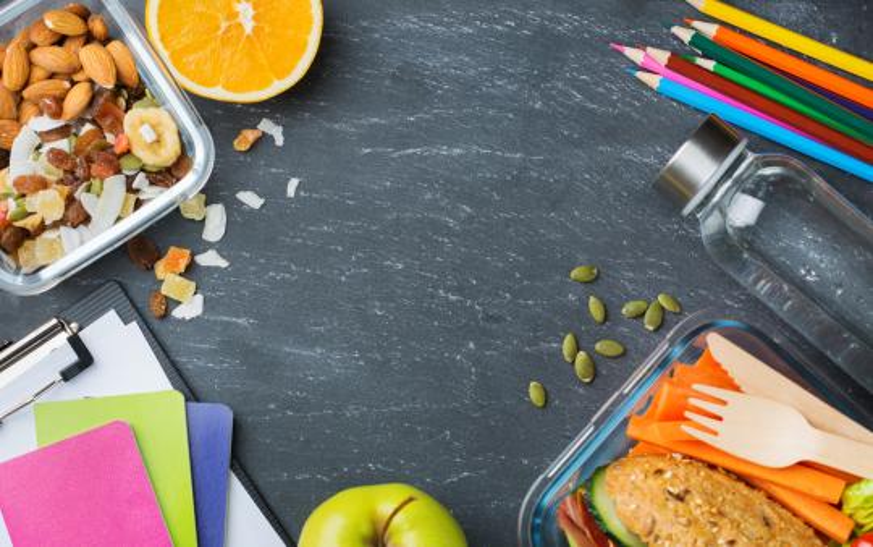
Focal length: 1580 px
The breadth of the glass water bottle is about 0.057 metres.
In the real world, the longest dimension of the coconut flake located at [109, 203] is about 0.026 metres.
The z-distance from the camera to the carrot stick located at [749, 468] is 0.619 metres.
The real-world length of the carrot stick located at [749, 468] comes to approximately 0.086 metres.
